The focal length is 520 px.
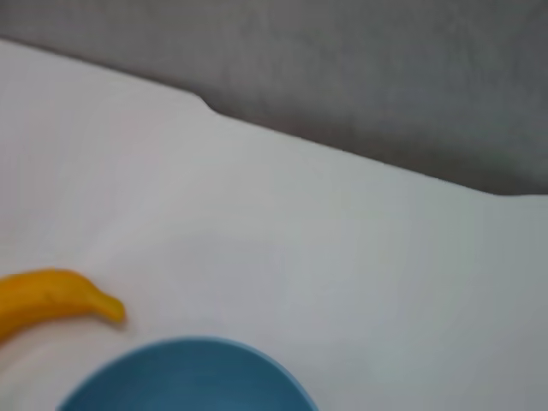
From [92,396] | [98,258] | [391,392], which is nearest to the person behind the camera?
[92,396]

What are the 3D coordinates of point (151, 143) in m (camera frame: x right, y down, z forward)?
(-0.148, -0.073, 0.597)

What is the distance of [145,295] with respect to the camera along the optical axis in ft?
1.401

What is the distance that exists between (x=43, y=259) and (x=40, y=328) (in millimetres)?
77

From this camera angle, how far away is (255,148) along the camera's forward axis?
23.30 inches

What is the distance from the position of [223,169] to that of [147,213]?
100mm

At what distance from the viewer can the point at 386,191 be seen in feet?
1.750

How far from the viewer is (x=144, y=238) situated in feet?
1.567

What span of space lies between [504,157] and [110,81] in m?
0.507

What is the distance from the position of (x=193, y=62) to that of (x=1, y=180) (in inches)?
10.21

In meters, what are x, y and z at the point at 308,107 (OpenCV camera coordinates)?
(0.034, -0.117, 0.613)

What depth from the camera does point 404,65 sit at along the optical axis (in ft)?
1.716

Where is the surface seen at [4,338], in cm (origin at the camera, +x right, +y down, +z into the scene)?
(-20.6, 9.9, 39.3)

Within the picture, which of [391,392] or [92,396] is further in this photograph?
[391,392]

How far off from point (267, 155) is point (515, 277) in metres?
0.280

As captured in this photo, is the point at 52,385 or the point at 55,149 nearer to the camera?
the point at 52,385

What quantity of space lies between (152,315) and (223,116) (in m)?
0.307

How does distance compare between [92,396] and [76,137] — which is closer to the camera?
[92,396]

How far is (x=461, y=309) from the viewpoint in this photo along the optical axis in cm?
42.0

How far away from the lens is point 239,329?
403mm

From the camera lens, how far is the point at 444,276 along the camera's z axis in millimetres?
447

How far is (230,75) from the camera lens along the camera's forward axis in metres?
0.636

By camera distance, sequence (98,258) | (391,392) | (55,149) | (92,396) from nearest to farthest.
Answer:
(92,396)
(391,392)
(98,258)
(55,149)
